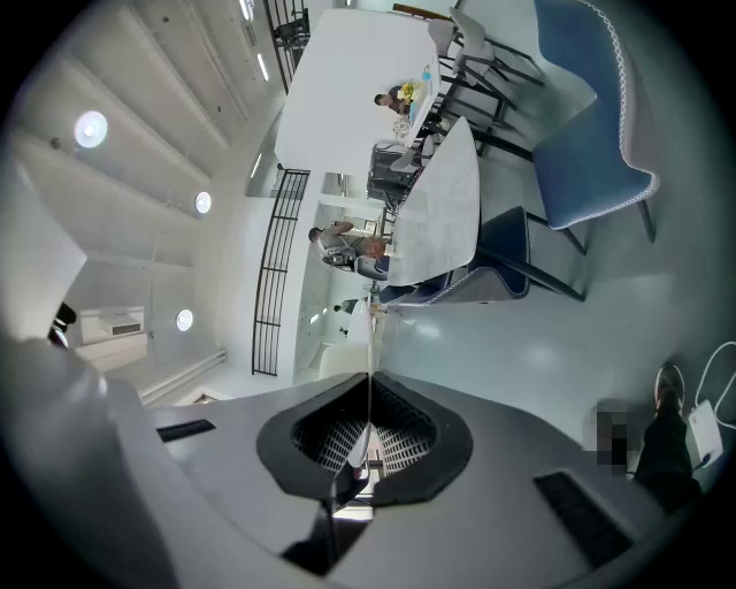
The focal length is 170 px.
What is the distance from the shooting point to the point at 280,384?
4154mm

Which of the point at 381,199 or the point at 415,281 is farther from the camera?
the point at 381,199

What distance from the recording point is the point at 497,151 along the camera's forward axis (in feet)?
3.828

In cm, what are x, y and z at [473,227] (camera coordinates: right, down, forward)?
(28.3, -17.0, 42.6)

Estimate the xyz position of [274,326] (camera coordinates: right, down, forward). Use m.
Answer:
(-2.640, 1.023, 4.397)

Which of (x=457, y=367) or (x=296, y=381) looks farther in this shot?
(x=296, y=381)

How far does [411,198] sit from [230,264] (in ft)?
17.670

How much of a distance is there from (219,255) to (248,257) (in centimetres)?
104.0

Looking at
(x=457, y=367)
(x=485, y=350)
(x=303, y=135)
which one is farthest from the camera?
(x=303, y=135)

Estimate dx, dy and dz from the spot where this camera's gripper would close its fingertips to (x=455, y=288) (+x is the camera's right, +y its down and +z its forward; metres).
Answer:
(0.253, -0.055, 0.365)

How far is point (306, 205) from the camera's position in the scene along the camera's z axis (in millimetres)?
4421

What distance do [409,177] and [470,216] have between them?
11.723 feet

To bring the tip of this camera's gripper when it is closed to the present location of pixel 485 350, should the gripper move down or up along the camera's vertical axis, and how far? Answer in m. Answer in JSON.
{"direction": "down", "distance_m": 0.414}

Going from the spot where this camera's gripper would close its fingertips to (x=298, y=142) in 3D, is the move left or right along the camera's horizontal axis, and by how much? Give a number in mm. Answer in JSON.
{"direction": "left", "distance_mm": 1690}

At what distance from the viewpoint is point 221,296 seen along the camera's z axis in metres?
4.216

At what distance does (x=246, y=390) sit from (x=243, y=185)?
19.155 ft

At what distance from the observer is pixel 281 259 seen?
445.0cm

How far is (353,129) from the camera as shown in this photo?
2763 millimetres

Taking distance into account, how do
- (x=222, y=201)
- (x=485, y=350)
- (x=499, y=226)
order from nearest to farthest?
(x=499, y=226) < (x=485, y=350) < (x=222, y=201)

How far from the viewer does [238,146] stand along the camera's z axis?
3.974m

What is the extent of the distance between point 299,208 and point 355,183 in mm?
2969

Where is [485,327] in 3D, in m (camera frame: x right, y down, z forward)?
(0.897, 0.298, 1.199)

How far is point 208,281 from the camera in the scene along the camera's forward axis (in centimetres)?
405.1

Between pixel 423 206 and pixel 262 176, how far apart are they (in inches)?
251.60

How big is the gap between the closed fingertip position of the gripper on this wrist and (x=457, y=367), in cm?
170.8

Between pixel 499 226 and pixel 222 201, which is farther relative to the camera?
pixel 222 201

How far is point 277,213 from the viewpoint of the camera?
446.0 cm
